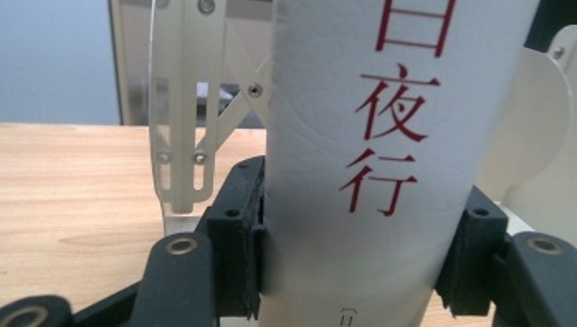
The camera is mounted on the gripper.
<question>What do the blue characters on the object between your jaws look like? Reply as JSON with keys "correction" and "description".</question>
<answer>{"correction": "The characters are red, not blue.", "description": "They are East Asian characters printed in a vertical column."}</answer>
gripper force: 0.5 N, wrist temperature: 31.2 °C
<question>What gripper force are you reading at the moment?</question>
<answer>0.5 N</answer>
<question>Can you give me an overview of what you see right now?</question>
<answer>A pale, curved object with printed characters running down it fills the middle of my view, between the dark jaws of a gripper. Behind it are a flat surface and a light-coloured frame with slots and crossed bars.</answer>
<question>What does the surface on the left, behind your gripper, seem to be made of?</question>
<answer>Light-coloured wood</answer>
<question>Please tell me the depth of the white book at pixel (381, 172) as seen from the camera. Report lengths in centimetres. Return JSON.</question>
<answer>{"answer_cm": 6.4}</answer>
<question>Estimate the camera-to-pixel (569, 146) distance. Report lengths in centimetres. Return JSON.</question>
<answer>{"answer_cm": 28.6}</answer>
